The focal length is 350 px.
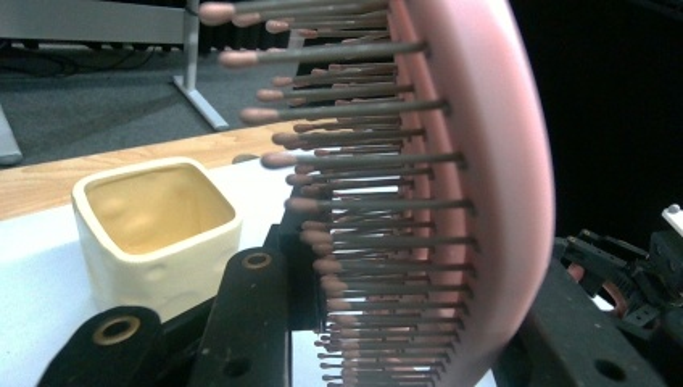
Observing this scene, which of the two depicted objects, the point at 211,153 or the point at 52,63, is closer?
the point at 211,153

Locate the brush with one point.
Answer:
(484, 186)

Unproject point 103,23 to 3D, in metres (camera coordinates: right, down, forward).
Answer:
(-0.936, -0.673, 1.371)

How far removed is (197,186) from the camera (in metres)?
0.26

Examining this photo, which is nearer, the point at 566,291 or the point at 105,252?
the point at 566,291

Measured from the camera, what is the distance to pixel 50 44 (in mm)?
1689

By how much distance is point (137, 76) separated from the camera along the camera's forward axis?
1710mm

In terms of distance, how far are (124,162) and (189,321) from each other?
0.42 m

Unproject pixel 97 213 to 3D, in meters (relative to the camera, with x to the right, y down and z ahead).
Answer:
(-0.166, 0.014, 0.237)

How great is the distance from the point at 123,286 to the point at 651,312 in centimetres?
36.5

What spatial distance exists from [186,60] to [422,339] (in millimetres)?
1829

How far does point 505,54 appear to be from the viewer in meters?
0.04

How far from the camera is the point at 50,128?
49.57 inches

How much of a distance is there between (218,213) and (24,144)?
1.35 metres

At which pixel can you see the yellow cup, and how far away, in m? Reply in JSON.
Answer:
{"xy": [157, 231], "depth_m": 0.278}

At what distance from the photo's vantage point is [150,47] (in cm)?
196.8

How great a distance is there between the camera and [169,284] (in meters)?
0.21

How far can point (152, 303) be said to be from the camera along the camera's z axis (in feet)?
0.68

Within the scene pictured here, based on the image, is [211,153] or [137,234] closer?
[137,234]
